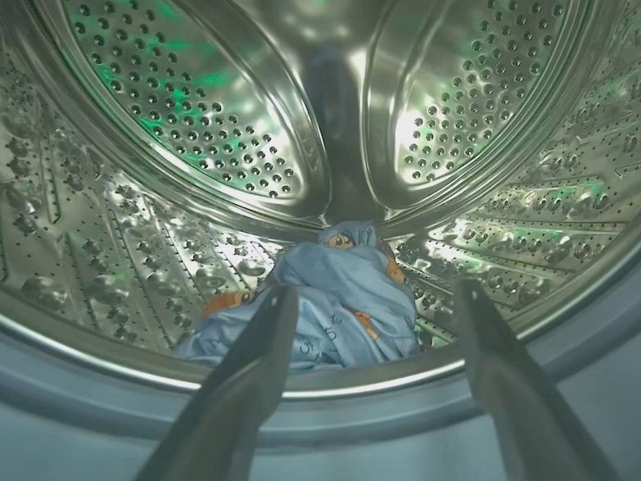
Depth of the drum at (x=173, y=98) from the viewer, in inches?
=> About 16.7 in.
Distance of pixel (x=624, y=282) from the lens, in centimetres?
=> It's about 14.7 cm away.
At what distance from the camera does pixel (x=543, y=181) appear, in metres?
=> Maybe 0.350 m.
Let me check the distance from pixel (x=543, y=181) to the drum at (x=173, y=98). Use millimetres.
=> About 371 mm.
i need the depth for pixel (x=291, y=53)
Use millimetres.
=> Depth: 381 mm.
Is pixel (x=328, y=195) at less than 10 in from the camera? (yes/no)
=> no
